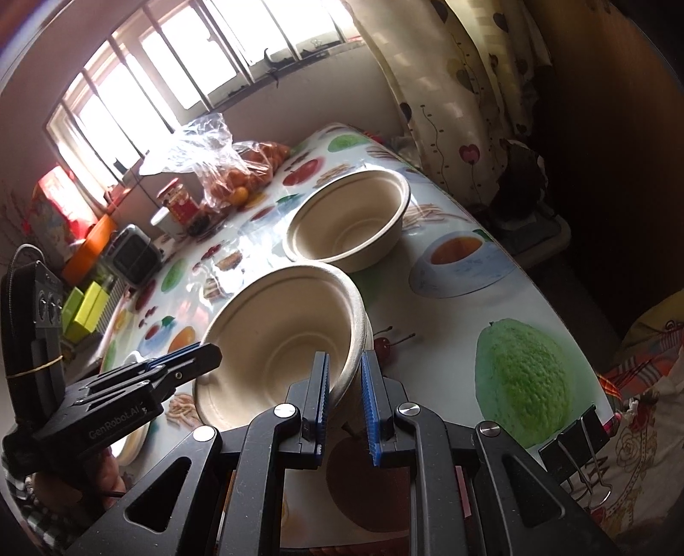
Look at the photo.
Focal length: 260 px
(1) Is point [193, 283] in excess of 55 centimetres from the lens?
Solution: No
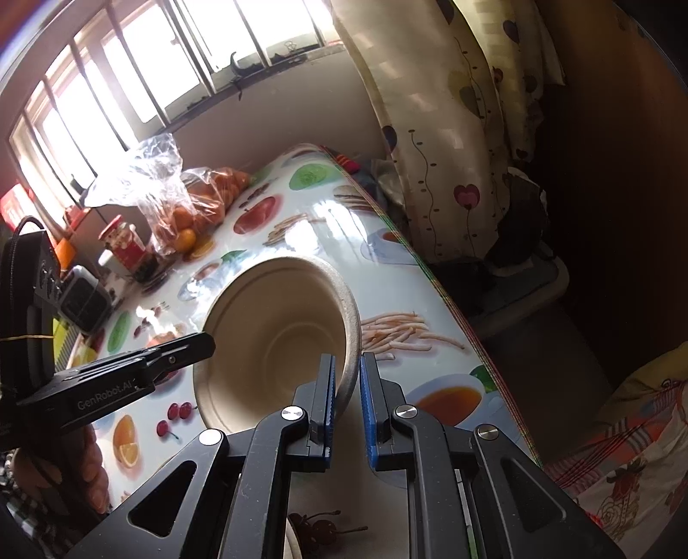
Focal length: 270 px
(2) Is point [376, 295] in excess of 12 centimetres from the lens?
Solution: Yes
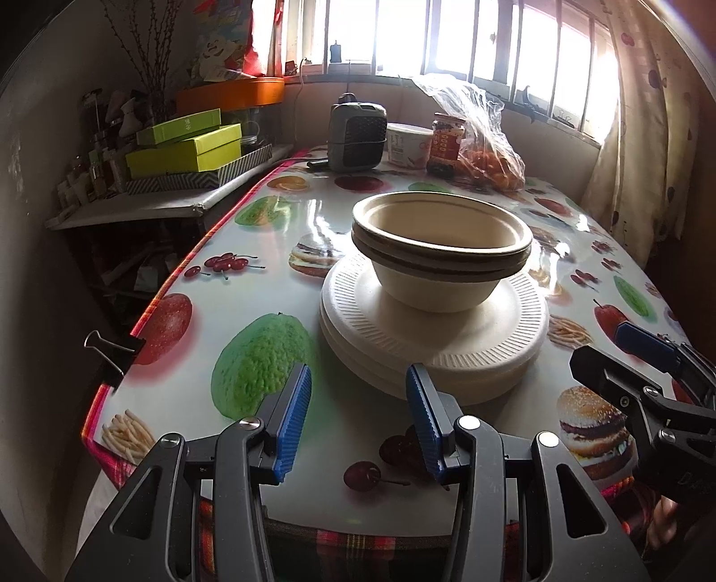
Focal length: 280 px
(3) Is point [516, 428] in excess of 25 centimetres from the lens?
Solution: No
